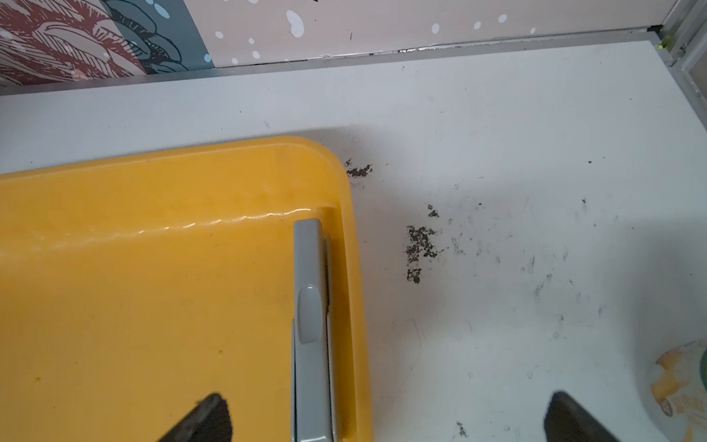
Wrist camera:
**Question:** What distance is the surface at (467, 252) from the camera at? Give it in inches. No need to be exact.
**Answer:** approximately 11 in

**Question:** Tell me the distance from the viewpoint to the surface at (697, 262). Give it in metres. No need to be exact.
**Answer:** approximately 0.24 m

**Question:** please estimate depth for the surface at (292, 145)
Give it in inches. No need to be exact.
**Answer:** approximately 10 in

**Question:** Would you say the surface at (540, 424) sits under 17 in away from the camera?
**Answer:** yes

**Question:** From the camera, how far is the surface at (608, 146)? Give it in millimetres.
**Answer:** approximately 294 mm

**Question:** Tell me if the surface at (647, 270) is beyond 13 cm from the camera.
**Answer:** yes

